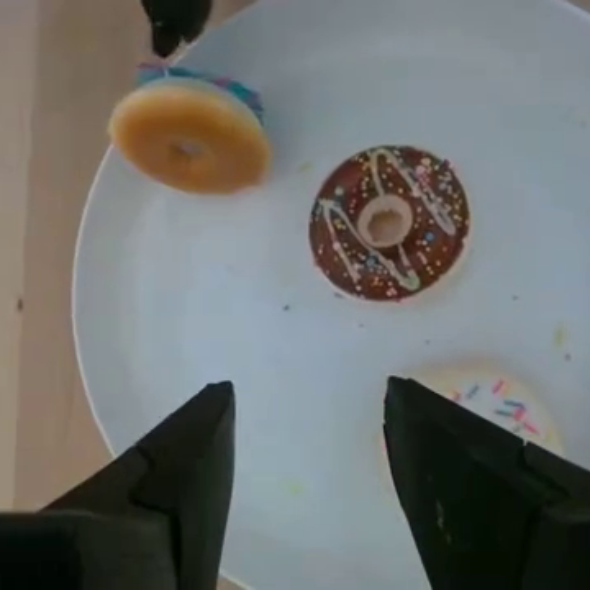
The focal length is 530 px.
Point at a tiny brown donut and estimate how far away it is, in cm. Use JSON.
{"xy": [187, 131], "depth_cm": 15.5}
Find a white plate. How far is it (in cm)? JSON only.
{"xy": [500, 82], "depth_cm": 15.7}
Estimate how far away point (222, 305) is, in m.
0.19
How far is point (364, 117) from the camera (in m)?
0.17
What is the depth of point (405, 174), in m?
0.15
